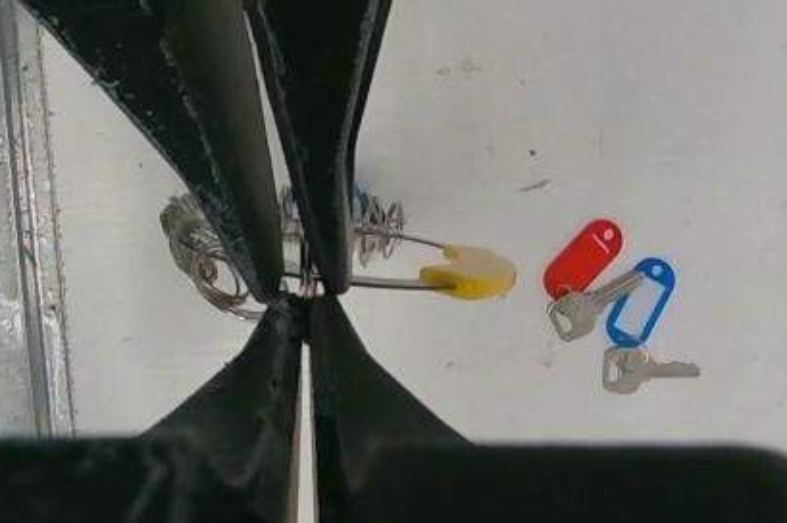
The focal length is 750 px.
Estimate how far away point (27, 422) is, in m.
0.36
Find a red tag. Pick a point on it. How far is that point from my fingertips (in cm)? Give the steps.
Where the fingertips would meet: pixel (307, 305), depth ≈ 14.9 cm
Red tag: pixel (574, 270), depth ≈ 37.5 cm
Forward = object depth - fingertip depth = 37.5 - 14.9 = 22.6 cm
Right of the fingertips ≈ 13.2 cm
Down from the fingertips ≈ 0.9 cm
Straight-line distance = sqrt(forward^2 + right^2 + down^2) = sqrt(22.6^2 + 13.2^2 + 0.9^2) = 26.2 cm
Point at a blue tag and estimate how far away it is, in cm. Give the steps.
Pixel: (634, 316)
Edge pixels: (619, 344), (662, 260)
Span in pixels = sqrt((662 - 619)^2 + (344 - 260)^2) = 94 px
True span ≈ 4.8 cm
Distance from the camera = focal length * true span / span in pixels = 750 * 4.8 / 94 = 38.3 cm
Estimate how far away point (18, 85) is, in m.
0.35
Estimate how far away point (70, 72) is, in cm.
34.7
